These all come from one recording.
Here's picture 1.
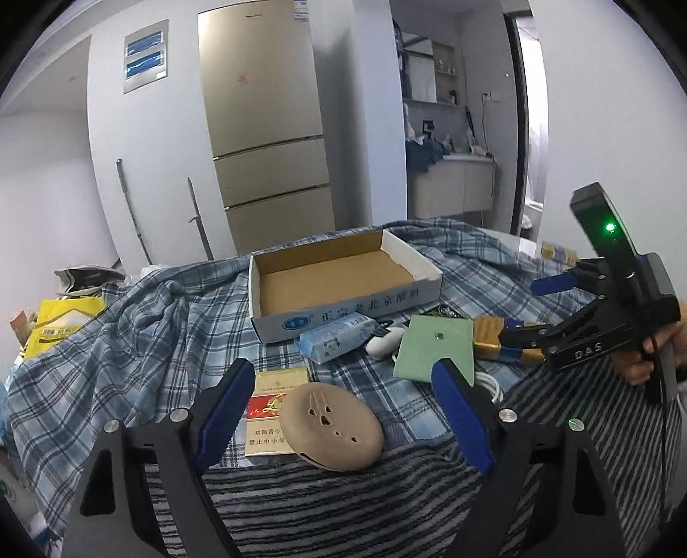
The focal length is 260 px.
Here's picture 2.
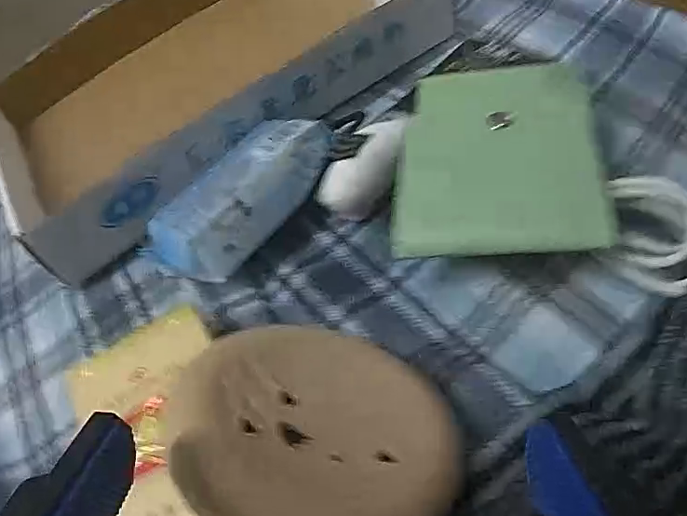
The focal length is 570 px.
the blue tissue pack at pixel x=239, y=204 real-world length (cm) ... 8.1
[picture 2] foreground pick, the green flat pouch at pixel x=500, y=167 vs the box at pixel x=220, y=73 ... green flat pouch
